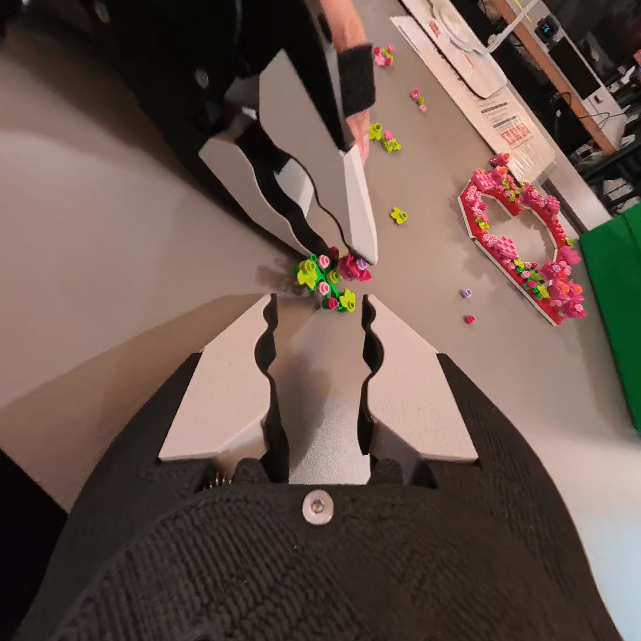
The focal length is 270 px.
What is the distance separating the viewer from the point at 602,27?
2.014 m

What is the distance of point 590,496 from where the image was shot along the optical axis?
0.230 m

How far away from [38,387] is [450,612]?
14.4cm

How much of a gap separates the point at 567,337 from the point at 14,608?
42.9 cm

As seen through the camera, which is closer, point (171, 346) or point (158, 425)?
point (158, 425)

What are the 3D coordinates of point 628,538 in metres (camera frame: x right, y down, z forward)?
(0.271, 0.191, 0.236)

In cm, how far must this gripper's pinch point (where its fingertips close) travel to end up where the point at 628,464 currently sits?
36.9

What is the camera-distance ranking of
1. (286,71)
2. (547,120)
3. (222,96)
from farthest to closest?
(547,120) → (222,96) → (286,71)

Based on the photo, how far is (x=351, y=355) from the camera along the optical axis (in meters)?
0.169

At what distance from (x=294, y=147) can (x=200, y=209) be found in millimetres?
69

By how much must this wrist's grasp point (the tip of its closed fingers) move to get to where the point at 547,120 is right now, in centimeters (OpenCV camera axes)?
(103.6, -90.0, 107.2)

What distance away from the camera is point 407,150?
26.7 centimetres

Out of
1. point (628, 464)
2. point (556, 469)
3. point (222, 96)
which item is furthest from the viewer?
point (628, 464)

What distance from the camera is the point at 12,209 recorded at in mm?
117

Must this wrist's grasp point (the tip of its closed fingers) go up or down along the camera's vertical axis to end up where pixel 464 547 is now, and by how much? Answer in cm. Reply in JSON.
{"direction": "down", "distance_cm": 5.1}

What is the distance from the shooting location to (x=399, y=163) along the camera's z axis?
0.255m

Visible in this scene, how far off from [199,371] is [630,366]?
0.457 meters

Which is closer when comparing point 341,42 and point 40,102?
point 341,42

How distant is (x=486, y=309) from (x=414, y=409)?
0.216 metres

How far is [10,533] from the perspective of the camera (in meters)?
0.090

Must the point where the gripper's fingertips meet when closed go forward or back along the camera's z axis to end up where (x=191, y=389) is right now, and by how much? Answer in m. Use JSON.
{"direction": "back", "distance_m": 0.073}

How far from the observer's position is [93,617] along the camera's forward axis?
0.038 m

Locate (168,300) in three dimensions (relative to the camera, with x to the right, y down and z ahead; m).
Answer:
(-0.075, -0.010, 0.133)

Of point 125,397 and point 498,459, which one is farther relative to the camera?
point 125,397

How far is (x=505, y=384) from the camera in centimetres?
22.6

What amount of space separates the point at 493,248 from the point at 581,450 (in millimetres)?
202

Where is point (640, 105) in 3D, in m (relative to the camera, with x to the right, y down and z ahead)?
(2.848, -1.914, 2.396)
